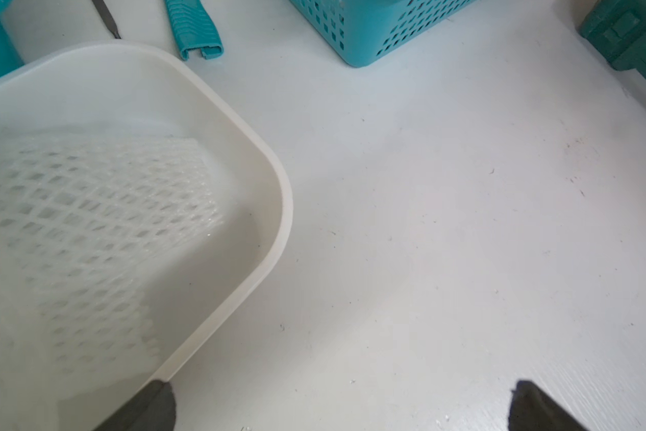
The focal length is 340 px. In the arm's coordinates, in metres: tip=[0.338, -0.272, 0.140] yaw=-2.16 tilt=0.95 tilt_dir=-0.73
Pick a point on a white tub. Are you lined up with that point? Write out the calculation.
White tub: pixel (278, 196)
Spot straight below the gripper: (301, 392)
Gap right in the picture ~ -0.023 m
Gap up in the picture ~ 0.086 m
Picture right, in the arm's axes = (cos(yaw), sin(yaw)) = (cos(-2.16), sin(-2.16)) = (-0.556, -0.831)
Picture up, in the arm's axes = (-sin(yaw), cos(yaw)) = (0.831, -0.556)
Move = gap right * picture right + gap up * picture up = -0.023 * (-0.556, -0.831) + 0.086 * (0.831, -0.556) = (0.084, -0.029) m
Goal = tip + move = (0.338, -0.272) + (0.084, -0.029) = (0.422, -0.301) m
Length of the move = sqrt(0.084**2 + (-0.029)**2) = 0.089 m
Lined up (within 0.02 m)? 0.089 >= 0.02, so no
